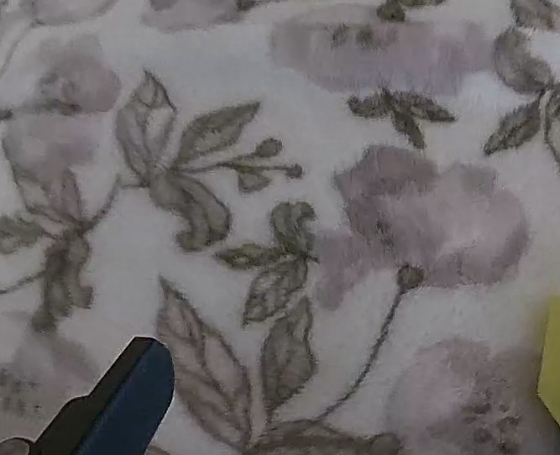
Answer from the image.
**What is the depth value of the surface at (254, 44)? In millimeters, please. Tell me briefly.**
The depth is 180 millimetres.

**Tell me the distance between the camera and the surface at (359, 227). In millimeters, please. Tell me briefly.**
Roughly 170 millimetres.

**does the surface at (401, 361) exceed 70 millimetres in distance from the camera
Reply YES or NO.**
YES

